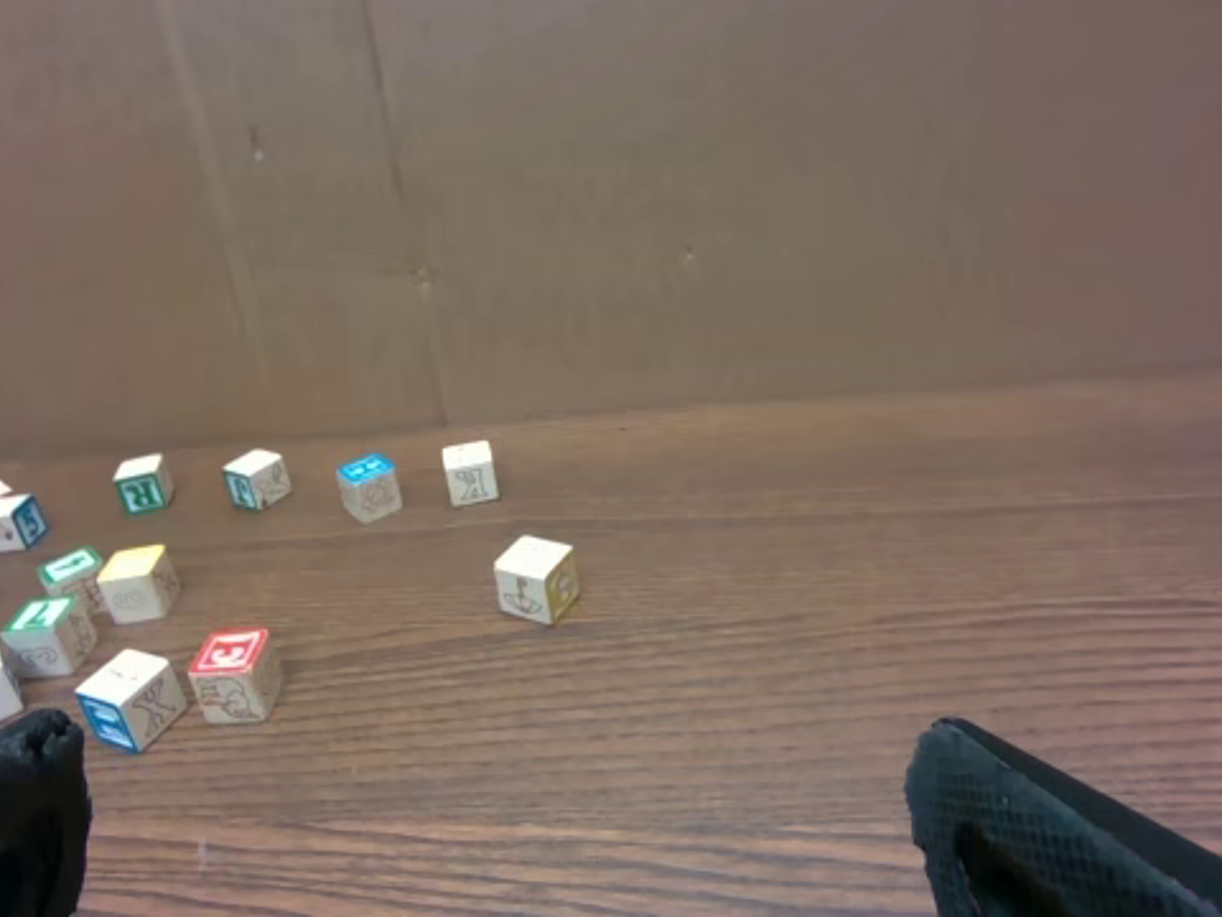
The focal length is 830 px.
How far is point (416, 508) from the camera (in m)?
0.537
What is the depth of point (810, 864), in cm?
27.1
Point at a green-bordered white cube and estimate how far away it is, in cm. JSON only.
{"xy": [47, 638], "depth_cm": 41.8}
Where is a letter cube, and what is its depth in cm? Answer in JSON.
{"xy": [131, 696], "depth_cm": 36.0}
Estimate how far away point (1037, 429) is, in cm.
50.6
